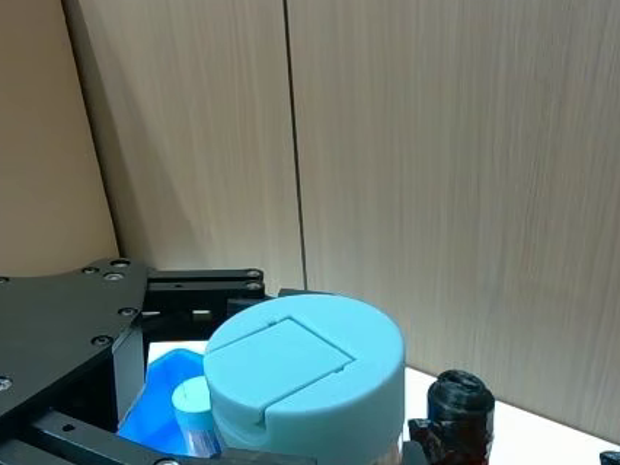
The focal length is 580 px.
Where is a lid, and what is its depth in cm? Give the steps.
Pixel: (303, 369)
Edges: (210, 387), (403, 387)
Apparent size = 403 − 210 = 193 px
True size ≈ 4.1 cm
Depth = focal length × true size / apparent size = 580 × 4.1 / 193 = 12.3 cm
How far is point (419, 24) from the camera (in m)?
0.484
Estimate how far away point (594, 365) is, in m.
0.507
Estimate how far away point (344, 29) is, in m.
0.530
